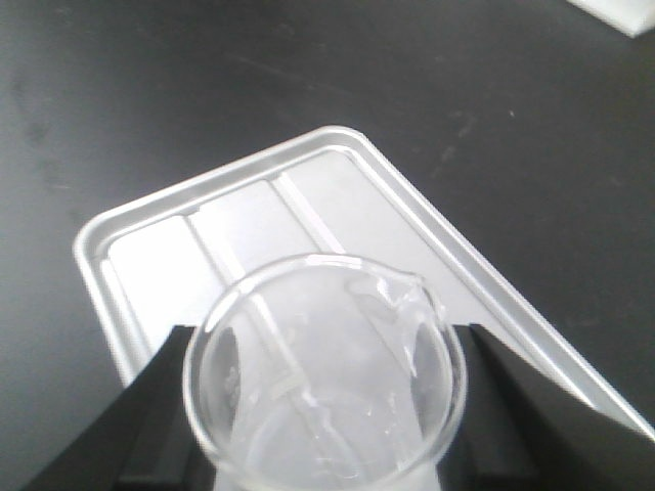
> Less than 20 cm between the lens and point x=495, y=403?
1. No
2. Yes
2. Yes
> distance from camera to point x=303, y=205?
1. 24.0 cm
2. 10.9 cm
1. 24.0 cm
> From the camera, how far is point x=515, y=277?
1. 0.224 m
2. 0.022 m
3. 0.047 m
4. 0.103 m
1. 0.224 m
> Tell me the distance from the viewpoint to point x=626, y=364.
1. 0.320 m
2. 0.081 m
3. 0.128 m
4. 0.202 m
4. 0.202 m
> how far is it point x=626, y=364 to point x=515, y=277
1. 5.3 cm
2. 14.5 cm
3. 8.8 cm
1. 5.3 cm
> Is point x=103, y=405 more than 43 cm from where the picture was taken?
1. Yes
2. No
2. No
